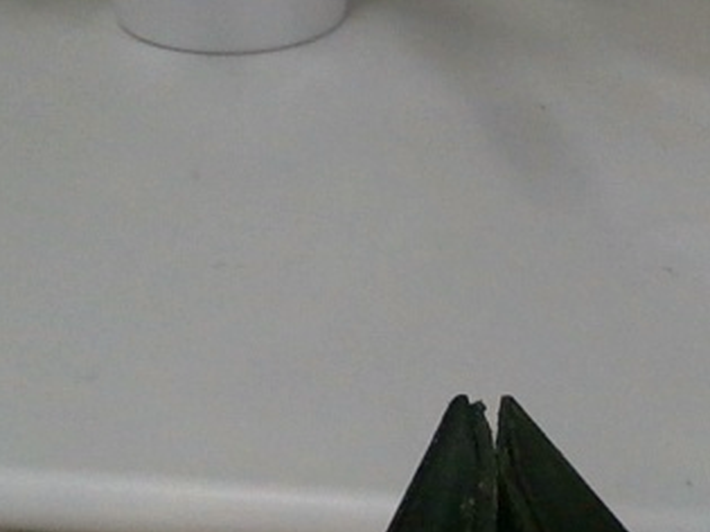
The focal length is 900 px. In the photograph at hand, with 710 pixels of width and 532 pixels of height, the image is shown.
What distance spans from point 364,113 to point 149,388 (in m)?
0.214

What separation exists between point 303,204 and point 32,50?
22.8 centimetres

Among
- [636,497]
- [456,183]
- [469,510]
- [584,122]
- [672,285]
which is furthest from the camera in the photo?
[584,122]

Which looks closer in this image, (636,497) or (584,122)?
(636,497)

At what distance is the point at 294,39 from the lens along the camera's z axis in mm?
523

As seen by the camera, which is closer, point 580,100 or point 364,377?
point 364,377

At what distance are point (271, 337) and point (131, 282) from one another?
6.5 cm

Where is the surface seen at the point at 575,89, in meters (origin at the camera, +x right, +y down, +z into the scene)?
(0.121, -0.097, 0.490)

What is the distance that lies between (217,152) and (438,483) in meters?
0.365

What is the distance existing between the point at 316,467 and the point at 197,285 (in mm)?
104

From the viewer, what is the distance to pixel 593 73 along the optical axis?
19.99 inches

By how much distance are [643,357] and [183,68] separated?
30.6 centimetres

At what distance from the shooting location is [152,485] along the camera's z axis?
272 mm

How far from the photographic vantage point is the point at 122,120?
0.455m

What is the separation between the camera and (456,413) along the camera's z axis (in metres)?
0.095

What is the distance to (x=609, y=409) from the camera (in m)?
0.297

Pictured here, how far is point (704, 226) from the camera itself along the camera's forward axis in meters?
0.388

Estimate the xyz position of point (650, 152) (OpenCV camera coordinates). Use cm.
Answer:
(14.5, -5.6, 43.7)

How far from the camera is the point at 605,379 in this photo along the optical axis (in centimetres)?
30.9

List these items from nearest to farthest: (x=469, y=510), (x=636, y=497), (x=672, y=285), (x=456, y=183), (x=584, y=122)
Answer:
(x=469, y=510) → (x=636, y=497) → (x=672, y=285) → (x=456, y=183) → (x=584, y=122)

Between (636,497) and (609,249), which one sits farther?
(609,249)

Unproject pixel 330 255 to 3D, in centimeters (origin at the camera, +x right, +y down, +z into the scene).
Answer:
(-1.0, -0.4, 36.6)

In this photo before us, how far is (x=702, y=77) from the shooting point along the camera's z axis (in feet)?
1.656
